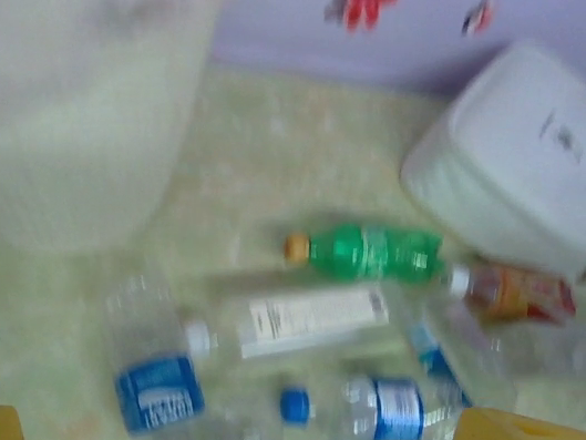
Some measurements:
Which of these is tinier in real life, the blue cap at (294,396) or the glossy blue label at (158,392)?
The blue cap
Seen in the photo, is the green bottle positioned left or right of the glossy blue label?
Right
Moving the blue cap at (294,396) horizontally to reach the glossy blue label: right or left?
Left
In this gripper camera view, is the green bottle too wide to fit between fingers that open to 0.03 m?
Yes
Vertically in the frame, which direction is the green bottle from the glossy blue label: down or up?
Up
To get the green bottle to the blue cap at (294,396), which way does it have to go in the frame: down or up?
Down
